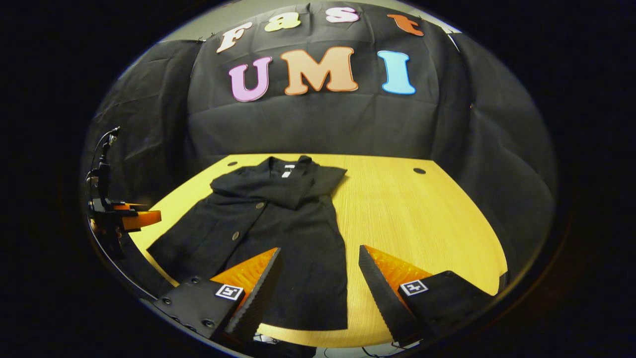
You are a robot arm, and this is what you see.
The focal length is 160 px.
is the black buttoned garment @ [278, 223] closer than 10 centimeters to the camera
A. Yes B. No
B
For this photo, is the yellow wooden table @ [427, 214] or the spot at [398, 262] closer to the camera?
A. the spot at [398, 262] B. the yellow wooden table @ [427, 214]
A
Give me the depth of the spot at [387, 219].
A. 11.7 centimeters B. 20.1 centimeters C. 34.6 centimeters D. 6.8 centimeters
C
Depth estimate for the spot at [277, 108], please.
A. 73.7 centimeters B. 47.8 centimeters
A
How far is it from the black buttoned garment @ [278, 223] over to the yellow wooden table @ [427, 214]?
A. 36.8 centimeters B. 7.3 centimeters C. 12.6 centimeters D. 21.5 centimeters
A
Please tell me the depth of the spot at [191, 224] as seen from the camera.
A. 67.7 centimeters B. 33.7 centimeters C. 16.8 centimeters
B
